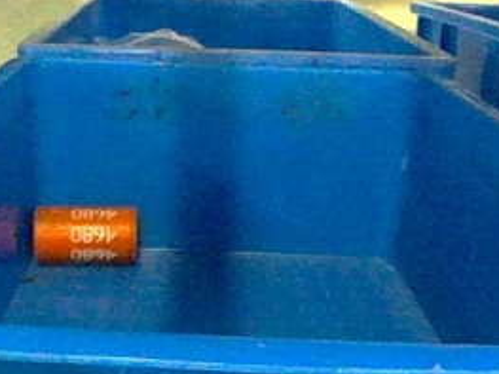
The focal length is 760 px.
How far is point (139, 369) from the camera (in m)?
0.188
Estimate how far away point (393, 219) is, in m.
0.612
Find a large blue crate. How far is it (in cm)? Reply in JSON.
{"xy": [376, 310], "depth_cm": 55.5}
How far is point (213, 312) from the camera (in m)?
0.546
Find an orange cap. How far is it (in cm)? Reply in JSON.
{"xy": [69, 234], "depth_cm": 58.3}
